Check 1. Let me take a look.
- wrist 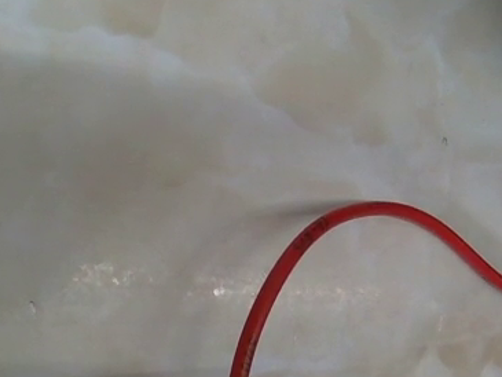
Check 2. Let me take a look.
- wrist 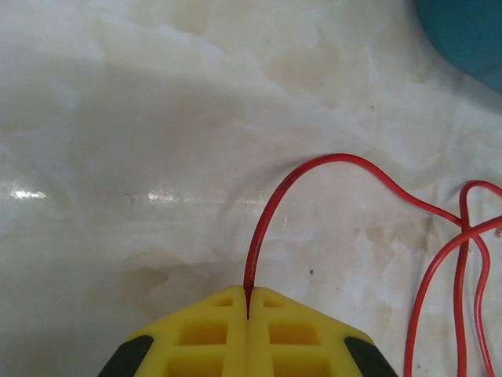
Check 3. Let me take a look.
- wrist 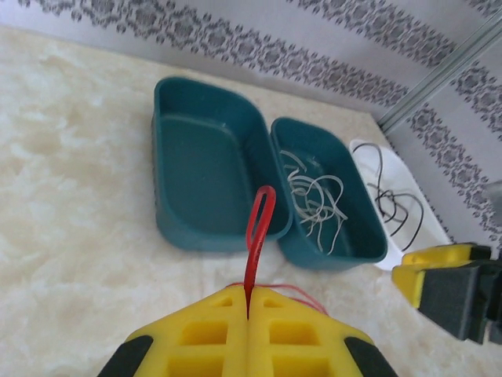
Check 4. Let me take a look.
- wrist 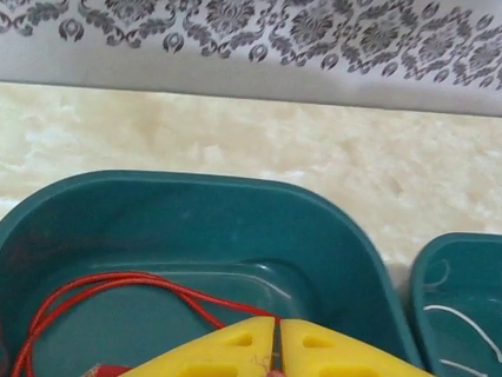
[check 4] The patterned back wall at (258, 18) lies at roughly 295 mm from the camera.
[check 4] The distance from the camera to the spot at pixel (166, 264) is 240 mm.
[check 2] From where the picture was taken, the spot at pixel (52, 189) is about 83 mm away.
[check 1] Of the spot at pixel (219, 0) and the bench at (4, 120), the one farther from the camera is the spot at pixel (219, 0).
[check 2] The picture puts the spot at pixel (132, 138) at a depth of 91 mm.
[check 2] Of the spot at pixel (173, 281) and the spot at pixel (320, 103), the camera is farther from the spot at pixel (320, 103).
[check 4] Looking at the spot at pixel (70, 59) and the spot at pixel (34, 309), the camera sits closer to the spot at pixel (34, 309).
